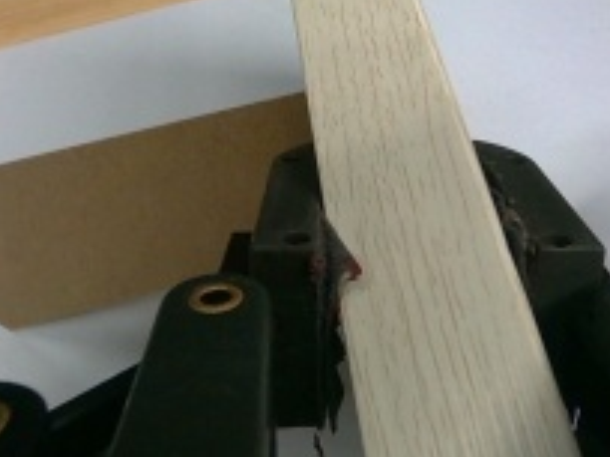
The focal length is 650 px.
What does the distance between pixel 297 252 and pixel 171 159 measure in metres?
0.169

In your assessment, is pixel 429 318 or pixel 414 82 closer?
pixel 429 318

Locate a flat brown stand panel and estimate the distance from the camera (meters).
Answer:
(85, 210), 0.246 meters

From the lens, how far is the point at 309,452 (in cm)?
24.1

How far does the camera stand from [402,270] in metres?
0.081

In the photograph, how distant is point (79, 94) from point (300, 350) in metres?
0.282

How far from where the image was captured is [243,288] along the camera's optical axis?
0.247 ft

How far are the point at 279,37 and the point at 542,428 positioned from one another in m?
0.339

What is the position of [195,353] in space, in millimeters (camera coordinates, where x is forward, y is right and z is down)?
(65, -11, 12)

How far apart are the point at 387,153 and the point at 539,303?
0.029 meters

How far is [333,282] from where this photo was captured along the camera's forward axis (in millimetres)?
82

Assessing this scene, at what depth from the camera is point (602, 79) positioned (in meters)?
0.398

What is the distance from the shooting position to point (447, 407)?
0.070 m

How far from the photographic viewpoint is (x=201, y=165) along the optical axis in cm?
23.9

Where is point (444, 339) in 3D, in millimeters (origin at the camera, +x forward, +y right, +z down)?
(74, 16, 12)

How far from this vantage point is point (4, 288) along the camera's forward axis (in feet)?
0.823

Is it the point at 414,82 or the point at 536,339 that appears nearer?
the point at 536,339

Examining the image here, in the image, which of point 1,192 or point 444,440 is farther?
point 1,192
